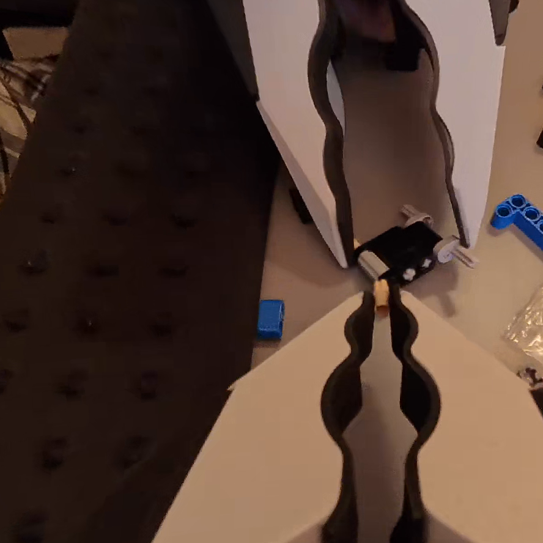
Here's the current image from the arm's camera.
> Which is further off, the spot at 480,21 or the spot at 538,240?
the spot at 538,240
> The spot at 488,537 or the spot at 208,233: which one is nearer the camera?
the spot at 488,537
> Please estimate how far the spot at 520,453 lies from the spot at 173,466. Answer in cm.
5.6cm
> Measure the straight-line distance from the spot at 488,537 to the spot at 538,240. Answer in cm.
15.6cm
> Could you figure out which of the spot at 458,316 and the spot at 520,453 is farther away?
the spot at 458,316
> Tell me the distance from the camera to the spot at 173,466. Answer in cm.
8.0cm
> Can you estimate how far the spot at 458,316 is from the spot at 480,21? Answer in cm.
9.6cm
